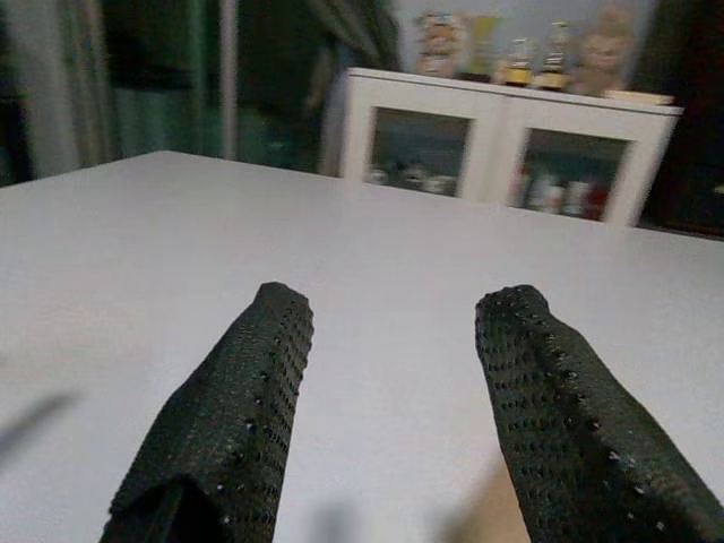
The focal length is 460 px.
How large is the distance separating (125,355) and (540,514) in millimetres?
275

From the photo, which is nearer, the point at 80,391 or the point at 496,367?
the point at 496,367

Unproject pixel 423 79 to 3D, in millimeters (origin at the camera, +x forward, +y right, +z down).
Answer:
(973, 137, -401)

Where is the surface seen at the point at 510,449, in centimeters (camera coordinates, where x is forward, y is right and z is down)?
(8.5, 2.8, 3.4)

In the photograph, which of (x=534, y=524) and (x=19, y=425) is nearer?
(x=534, y=524)

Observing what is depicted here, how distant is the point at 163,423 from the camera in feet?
0.207

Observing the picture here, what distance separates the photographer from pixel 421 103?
0.992 metres

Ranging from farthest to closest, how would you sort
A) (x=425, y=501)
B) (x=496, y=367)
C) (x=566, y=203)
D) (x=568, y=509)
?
1. (x=566, y=203)
2. (x=425, y=501)
3. (x=496, y=367)
4. (x=568, y=509)

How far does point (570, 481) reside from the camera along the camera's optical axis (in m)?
0.064

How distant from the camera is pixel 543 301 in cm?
8.9

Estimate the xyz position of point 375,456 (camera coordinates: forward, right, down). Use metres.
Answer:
(0.235, 0.008, 0.097)

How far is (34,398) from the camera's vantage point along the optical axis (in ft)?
0.800

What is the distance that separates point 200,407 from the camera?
6.2 cm

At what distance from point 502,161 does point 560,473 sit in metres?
1.024

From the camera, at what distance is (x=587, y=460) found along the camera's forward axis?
2.40 inches

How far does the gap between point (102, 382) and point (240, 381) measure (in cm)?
23.9

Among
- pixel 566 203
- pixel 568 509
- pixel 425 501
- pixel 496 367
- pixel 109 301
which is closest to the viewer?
pixel 568 509

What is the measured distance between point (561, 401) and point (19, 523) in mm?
219

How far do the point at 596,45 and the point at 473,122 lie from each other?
428mm

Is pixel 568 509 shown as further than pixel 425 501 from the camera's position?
No

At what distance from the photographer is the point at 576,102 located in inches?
37.13

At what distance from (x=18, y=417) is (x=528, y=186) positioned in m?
1.047

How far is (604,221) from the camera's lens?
1.038 metres
